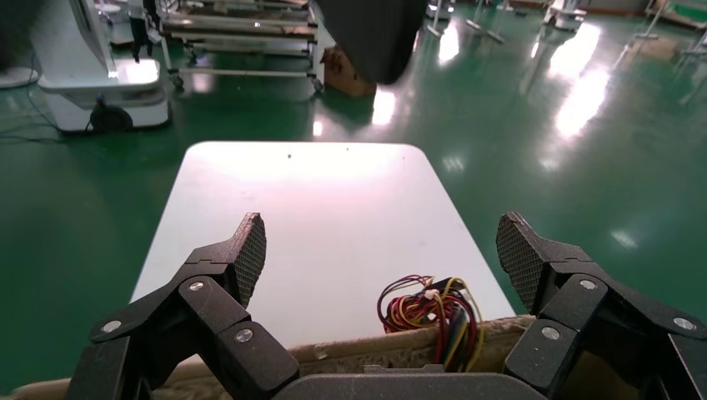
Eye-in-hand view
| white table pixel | column 309, row 209 |
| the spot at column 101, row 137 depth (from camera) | 80 in. |
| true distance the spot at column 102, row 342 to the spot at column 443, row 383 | 3 in. |
